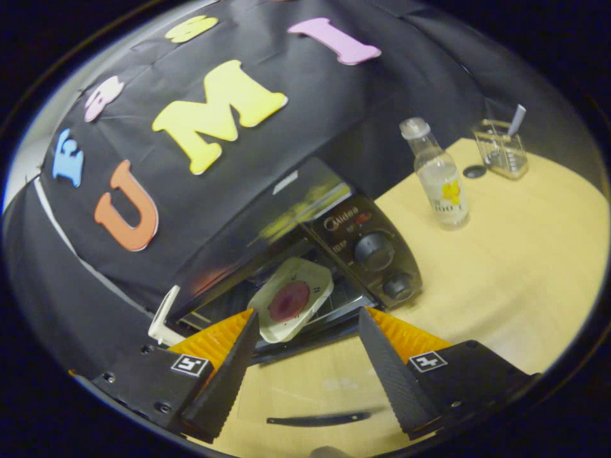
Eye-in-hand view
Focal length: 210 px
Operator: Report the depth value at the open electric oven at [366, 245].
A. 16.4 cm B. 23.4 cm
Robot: A
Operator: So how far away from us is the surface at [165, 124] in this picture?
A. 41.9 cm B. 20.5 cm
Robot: A
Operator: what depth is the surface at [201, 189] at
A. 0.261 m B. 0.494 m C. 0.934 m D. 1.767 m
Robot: B
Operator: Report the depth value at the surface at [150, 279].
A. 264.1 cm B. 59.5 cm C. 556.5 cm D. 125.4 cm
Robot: B
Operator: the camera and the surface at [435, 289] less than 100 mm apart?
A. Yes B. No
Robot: B
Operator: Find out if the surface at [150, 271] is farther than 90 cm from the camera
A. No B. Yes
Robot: A
